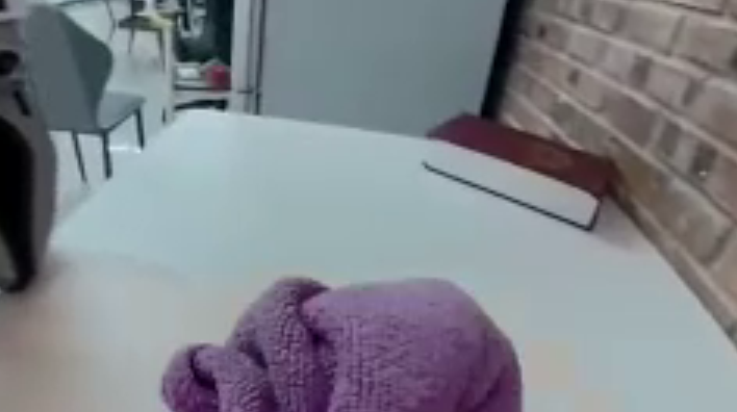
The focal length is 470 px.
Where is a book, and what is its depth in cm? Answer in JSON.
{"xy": [563, 182], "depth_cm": 50.6}
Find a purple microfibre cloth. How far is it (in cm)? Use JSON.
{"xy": [335, 397], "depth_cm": 8.1}
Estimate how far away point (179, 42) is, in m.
2.152
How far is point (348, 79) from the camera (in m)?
1.009
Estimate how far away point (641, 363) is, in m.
0.320
